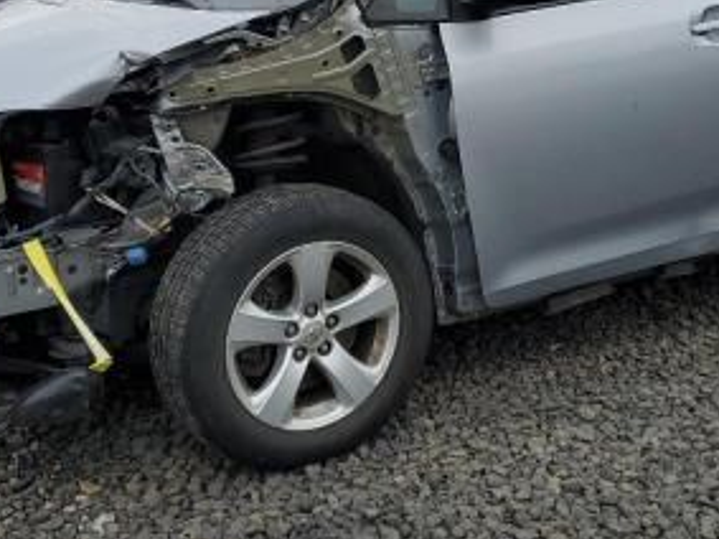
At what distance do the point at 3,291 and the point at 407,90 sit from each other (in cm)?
116

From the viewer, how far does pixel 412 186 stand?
3729 millimetres

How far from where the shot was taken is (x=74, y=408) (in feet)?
11.2

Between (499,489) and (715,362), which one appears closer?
(499,489)

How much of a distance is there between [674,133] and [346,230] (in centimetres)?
112

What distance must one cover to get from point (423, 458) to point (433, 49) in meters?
1.13

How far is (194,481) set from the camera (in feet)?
12.0

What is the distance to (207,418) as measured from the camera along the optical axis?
3441mm

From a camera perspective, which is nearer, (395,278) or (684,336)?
(395,278)

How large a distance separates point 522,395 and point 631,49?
1101mm

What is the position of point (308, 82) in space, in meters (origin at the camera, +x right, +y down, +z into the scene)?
(-0.13, -0.49, 3.52)

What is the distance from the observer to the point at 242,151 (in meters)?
3.72

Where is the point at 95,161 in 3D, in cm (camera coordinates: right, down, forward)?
(-69, -29, 358)

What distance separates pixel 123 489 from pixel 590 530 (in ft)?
4.07

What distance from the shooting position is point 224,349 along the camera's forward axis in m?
3.42

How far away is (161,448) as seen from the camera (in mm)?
3854

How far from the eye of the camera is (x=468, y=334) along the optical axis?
4.60 meters

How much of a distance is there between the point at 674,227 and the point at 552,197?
525 millimetres

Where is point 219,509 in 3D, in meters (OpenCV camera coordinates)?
(-0.35, 0.60, 3.50)

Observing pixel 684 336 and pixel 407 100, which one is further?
pixel 684 336

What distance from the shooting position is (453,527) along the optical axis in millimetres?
3344
